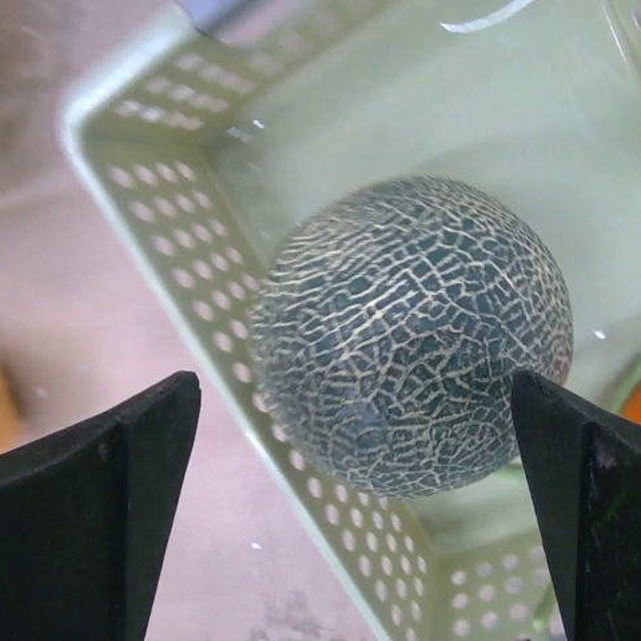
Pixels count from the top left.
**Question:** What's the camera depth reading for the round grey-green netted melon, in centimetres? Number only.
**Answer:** 14.7

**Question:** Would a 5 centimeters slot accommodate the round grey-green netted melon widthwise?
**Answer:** no

